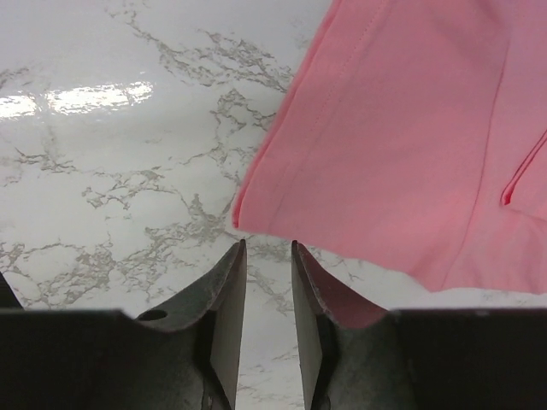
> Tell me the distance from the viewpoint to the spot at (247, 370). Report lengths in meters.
Close to 0.273 m.
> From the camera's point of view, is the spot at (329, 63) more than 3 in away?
Yes
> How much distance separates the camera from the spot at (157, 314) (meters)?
Around 0.074 m.
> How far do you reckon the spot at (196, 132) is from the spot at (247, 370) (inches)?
Looks like 7.9 in.
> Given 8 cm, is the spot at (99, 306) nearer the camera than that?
No
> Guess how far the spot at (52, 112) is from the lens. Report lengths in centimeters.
15.1 cm or so.
